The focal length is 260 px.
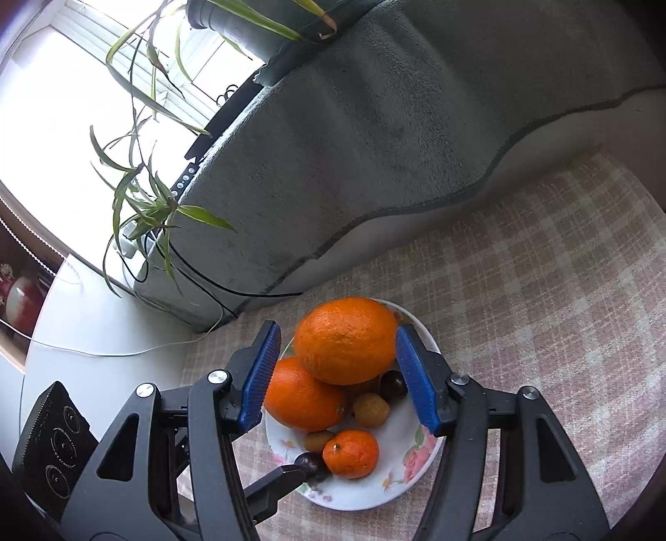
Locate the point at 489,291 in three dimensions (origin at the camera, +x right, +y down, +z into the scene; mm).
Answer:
(121, 22, 173)

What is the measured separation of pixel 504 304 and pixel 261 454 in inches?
11.79

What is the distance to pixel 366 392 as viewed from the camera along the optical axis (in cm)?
17.7

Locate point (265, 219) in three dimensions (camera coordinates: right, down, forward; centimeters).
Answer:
(-7.4, -4.7, 26.6)

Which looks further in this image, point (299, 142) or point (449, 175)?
point (299, 142)

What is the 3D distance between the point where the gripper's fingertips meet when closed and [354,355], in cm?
2.3

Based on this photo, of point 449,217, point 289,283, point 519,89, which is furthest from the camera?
point 289,283

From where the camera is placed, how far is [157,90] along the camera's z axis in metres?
0.672

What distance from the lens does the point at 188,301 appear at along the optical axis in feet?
1.452

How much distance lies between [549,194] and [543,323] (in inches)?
4.64

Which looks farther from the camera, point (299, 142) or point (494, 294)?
point (299, 142)

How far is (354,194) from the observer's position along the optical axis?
0.227 m

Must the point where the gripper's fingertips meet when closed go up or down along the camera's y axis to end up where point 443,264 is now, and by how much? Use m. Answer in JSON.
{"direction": "up", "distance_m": 0.035}

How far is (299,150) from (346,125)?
0.155 feet

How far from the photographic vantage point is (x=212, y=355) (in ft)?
1.435

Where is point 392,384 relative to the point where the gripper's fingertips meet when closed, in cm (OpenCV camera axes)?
(4.1, 5.1, 3.7)

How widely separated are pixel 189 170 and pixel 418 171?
0.279 m

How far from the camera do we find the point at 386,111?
5.91 inches

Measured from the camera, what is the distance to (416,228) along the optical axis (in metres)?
0.248

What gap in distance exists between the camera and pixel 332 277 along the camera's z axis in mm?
321

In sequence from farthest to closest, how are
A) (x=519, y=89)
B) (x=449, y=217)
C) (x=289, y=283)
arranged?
(x=289, y=283) → (x=449, y=217) → (x=519, y=89)

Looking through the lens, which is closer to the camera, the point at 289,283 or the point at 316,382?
the point at 316,382

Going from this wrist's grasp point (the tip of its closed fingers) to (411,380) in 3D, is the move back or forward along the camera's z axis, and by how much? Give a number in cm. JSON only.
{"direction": "back", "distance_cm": 3.8}

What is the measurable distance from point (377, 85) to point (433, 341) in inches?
6.78

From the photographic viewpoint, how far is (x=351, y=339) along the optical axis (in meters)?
0.143

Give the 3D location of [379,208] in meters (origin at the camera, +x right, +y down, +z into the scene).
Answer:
(0.042, -0.050, 0.231)

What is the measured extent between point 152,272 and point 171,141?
26.55 inches
